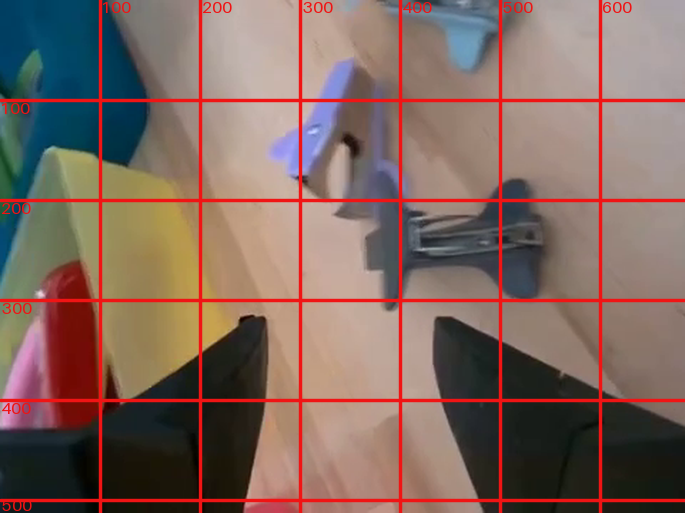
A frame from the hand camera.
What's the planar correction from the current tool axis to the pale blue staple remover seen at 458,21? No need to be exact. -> 37 millimeters to the right, then 77 millimeters up
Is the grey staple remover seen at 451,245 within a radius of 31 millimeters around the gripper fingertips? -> Nope
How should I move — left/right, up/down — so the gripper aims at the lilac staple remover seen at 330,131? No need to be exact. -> 4 millimeters to the left, then 44 millimeters up
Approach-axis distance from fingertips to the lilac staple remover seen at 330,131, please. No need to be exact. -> About 60 millimeters
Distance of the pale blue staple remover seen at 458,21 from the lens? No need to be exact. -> About 147 millimeters
